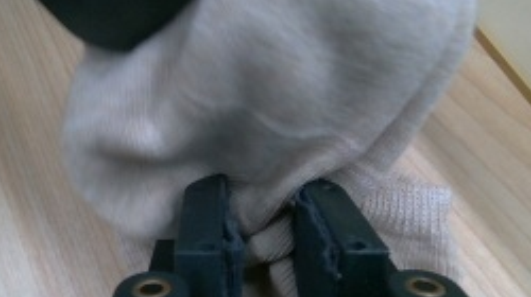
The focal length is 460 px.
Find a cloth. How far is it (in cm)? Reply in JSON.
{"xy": [275, 92], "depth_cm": 7.1}
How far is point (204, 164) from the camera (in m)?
0.084
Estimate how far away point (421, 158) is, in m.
0.133
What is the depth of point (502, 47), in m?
0.146
